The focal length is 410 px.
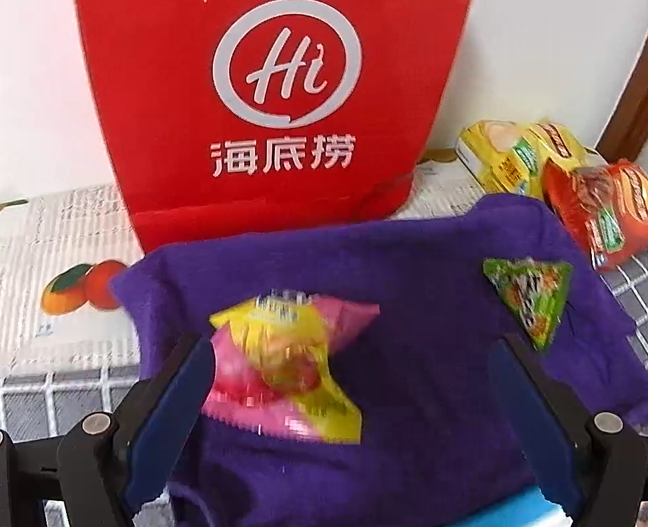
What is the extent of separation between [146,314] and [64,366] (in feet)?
0.265

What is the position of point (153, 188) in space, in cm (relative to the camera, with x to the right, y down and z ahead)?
(-11.5, -4.9, 25.6)

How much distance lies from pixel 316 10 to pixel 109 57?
112 mm

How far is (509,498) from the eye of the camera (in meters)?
0.171

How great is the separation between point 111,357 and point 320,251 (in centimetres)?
16.8

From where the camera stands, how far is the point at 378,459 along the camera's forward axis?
0.226m

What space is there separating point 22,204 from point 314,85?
31.3 cm

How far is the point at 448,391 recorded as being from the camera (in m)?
0.259

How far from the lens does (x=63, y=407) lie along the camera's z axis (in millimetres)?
219

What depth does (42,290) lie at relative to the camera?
0.900 feet

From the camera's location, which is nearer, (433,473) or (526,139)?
(433,473)

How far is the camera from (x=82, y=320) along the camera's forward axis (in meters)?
0.266

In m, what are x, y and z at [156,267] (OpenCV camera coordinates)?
(-0.112, 0.004, 0.259)

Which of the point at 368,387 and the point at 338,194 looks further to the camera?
the point at 338,194

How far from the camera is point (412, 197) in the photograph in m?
0.387

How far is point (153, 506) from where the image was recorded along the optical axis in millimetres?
196

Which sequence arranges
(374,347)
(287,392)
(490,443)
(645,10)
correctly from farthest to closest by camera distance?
1. (645,10)
2. (374,347)
3. (490,443)
4. (287,392)

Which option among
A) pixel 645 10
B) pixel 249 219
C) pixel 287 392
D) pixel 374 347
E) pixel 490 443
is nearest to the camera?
pixel 287 392

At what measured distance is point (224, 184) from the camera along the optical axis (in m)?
0.268

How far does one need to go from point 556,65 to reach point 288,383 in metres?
0.486

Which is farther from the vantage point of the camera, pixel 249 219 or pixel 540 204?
pixel 540 204

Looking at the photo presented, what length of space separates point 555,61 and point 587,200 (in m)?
0.217

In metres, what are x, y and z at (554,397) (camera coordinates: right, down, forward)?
(0.050, 0.031, 0.077)
